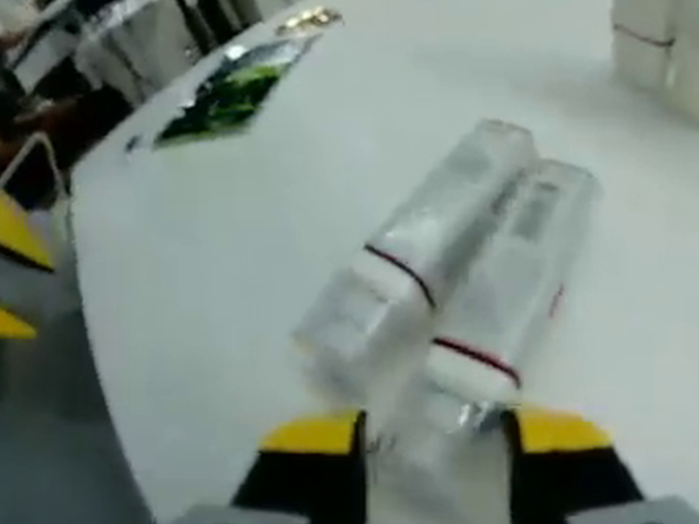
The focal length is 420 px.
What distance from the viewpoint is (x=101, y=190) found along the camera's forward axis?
0.325m

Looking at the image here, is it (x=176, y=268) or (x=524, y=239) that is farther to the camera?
(x=176, y=268)

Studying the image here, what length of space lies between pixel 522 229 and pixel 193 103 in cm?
33.4

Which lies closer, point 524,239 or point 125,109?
point 524,239

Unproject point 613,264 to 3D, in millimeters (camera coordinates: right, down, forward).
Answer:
(98, 3, 133)

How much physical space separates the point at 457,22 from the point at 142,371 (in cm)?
32.5

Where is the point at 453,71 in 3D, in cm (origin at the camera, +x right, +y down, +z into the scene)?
(6.4, -12.3, 24.0)

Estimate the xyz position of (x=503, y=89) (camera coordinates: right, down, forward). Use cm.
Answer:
(8.7, -10.1, 21.4)

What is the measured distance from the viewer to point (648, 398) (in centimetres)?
10.2

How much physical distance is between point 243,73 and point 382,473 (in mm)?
347

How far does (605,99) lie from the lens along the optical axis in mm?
182

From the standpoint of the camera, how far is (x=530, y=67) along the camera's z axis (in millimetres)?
218

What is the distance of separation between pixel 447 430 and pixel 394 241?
65 mm

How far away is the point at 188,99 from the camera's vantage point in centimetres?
36.3

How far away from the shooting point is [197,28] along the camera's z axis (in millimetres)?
1330

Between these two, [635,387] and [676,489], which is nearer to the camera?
[676,489]

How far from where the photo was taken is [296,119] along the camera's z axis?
0.265m

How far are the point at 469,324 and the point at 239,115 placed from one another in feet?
0.831

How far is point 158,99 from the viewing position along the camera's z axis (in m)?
0.406

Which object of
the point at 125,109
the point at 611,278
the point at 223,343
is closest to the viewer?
the point at 611,278

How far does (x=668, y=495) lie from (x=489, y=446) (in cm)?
6.2

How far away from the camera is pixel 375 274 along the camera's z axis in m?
0.137

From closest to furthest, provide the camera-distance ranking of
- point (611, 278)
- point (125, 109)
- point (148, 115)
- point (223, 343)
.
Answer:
point (611, 278)
point (223, 343)
point (148, 115)
point (125, 109)
